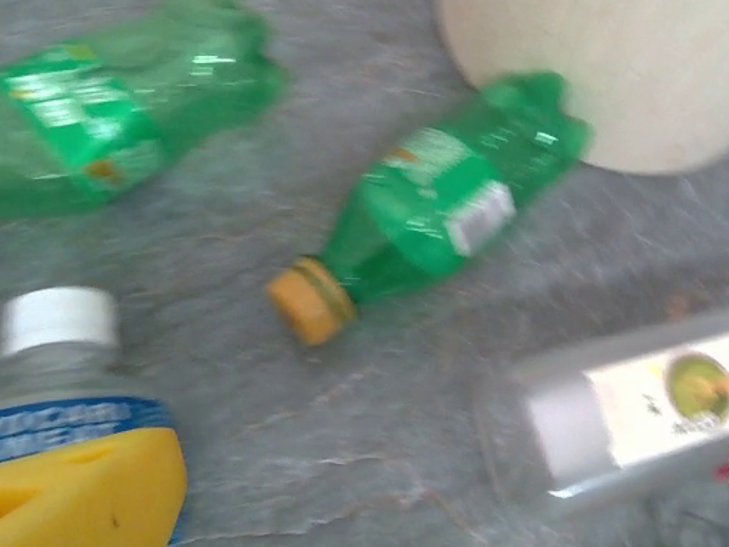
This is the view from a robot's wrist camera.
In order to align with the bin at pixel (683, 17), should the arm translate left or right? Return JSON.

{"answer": "right"}

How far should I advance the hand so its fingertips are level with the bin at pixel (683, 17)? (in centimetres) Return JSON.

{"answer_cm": 16.3}

